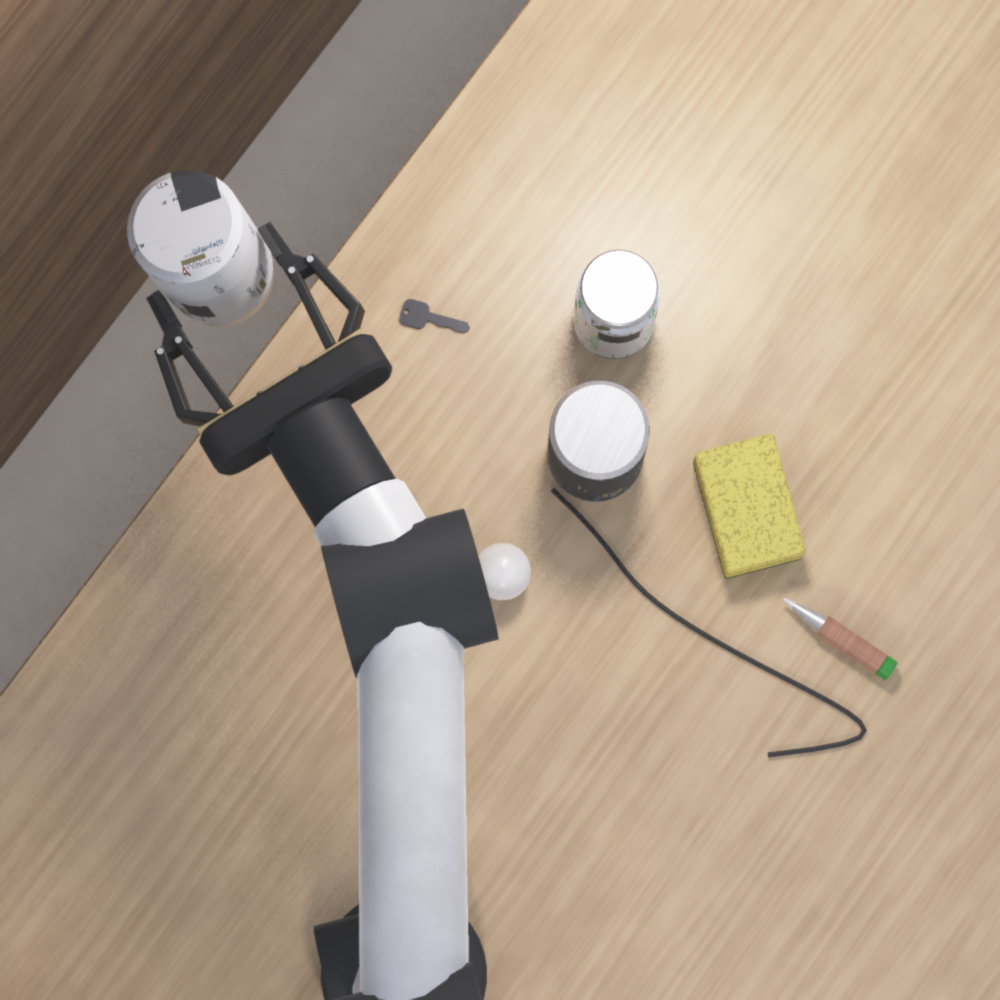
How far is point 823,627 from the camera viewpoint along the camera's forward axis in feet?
8.011

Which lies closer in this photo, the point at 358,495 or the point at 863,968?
the point at 358,495

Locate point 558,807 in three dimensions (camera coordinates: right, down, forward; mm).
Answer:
(44, 232, 2437)

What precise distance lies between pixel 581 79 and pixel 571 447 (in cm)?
33.2

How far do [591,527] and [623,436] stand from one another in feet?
0.392

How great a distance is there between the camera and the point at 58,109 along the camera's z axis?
2.551m

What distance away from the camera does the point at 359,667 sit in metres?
2.190

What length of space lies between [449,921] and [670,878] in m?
0.339

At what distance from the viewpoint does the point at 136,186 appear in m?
2.904

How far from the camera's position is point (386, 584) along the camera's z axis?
2.172 m

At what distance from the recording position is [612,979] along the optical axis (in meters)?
2.416

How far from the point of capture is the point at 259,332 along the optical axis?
3.149 metres

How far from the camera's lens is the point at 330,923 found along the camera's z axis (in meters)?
2.283

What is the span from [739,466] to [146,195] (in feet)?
1.678

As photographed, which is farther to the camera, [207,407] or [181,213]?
[207,407]

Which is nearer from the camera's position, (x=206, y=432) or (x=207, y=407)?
(x=206, y=432)

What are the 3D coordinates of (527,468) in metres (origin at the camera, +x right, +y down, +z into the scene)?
(0.021, -0.024, 2.479)

